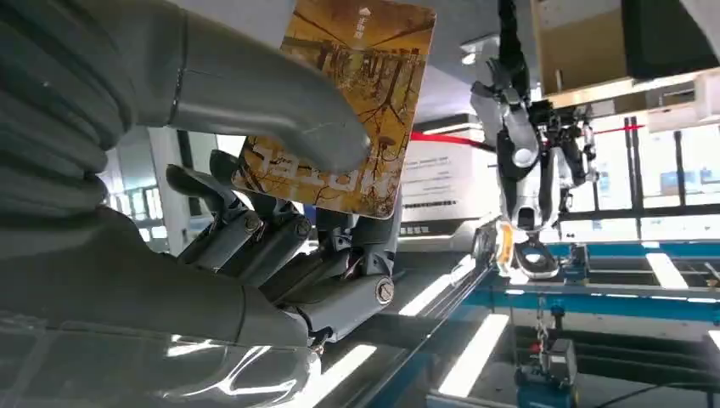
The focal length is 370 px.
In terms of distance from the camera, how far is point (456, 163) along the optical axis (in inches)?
242.91

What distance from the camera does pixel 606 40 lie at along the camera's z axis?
218.2 cm

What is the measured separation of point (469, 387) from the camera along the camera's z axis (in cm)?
246.4

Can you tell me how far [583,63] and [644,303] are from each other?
2617 millimetres

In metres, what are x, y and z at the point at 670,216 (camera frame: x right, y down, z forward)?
(4.279, 0.130, 5.011)

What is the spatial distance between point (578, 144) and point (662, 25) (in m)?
3.353

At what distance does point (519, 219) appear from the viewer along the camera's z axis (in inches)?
68.67

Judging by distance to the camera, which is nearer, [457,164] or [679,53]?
[679,53]

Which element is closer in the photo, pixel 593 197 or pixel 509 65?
pixel 509 65

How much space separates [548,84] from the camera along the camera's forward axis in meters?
2.220

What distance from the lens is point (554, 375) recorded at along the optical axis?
1906 millimetres

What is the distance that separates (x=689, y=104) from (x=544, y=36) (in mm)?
2404

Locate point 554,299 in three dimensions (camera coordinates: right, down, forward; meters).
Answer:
(2.079, 0.988, 3.893)

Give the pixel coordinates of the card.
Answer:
[382, 93]

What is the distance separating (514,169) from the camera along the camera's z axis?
5.607ft

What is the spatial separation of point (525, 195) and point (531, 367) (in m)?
1.045

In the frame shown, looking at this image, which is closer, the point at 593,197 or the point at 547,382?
the point at 547,382

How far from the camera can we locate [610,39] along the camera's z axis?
217.8 centimetres
